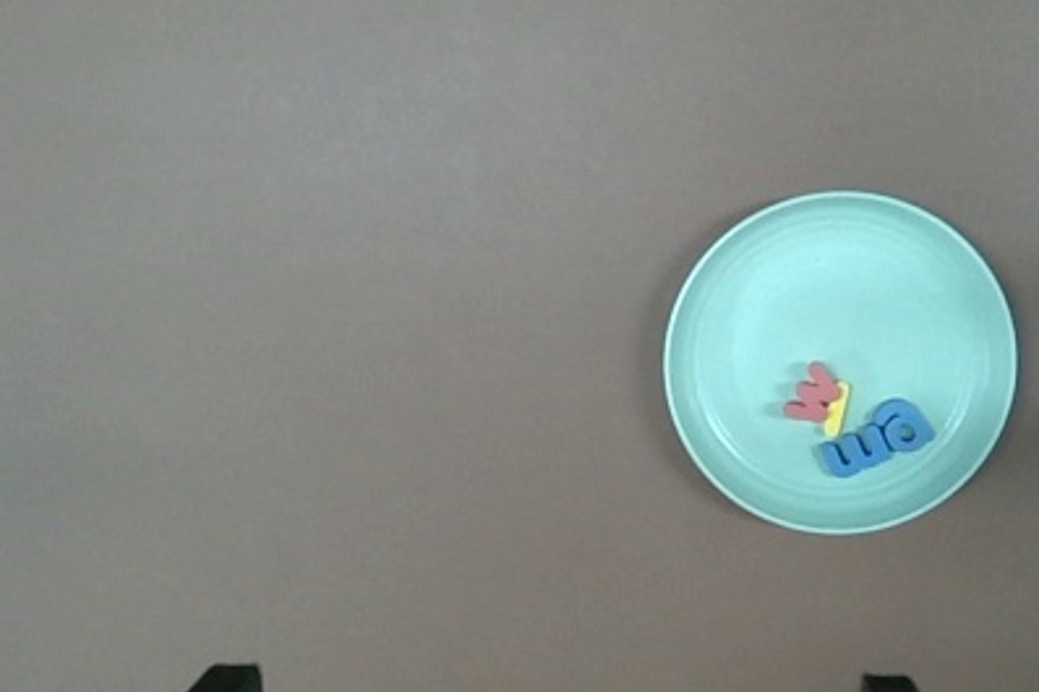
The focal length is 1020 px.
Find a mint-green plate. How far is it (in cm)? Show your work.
Location: (865, 285)
Opposite edges: (718, 485), (962, 241)
Apparent size = √((962 - 718)² + (485 - 241)²) = 345 px
Real size ≈ 19.8 cm
Distance from the camera = focal length · real size / apparent size = 1020 · 19.8 / 345 = 58.5 cm
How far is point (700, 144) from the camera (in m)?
0.59
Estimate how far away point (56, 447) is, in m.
0.66
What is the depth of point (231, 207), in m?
0.62
